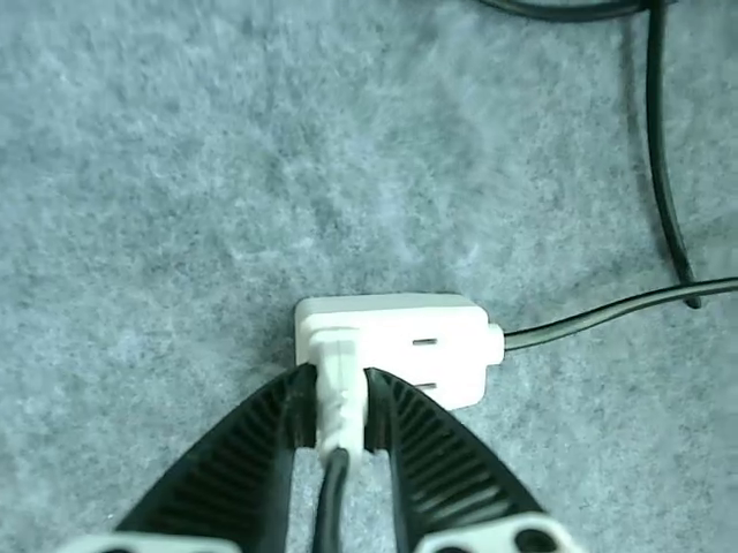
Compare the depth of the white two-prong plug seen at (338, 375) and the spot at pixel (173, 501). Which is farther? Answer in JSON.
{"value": "white two-prong plug seen at (338, 375)"}

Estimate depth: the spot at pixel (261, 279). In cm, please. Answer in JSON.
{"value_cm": 12.1}

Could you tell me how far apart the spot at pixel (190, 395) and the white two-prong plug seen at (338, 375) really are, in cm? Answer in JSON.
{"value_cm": 3.8}

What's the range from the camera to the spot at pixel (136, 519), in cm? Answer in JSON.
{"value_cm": 7.9}

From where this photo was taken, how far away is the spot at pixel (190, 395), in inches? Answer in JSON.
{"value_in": 4.8}

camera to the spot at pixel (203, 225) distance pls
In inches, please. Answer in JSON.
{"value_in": 4.5}

